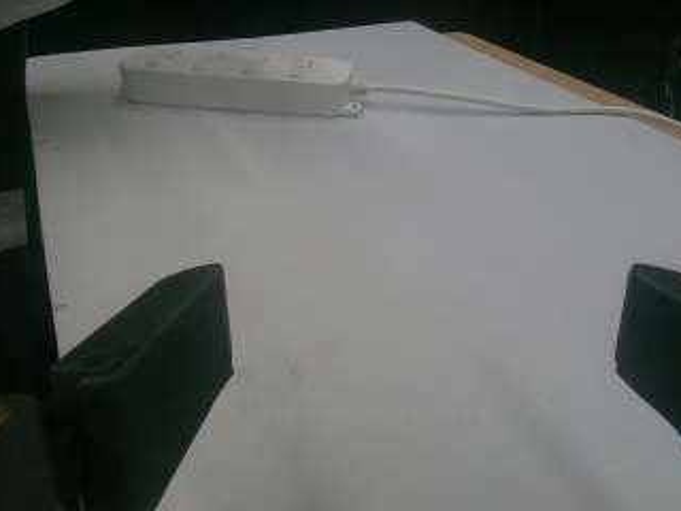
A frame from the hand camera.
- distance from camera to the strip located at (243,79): 40.4 cm
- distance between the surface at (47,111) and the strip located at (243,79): 16.7 cm
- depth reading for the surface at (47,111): 40.7 cm
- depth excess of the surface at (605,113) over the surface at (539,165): 8.4 cm
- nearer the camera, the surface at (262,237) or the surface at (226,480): the surface at (226,480)
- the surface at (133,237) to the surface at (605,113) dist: 44.4 cm
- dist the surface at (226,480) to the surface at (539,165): 32.0 cm
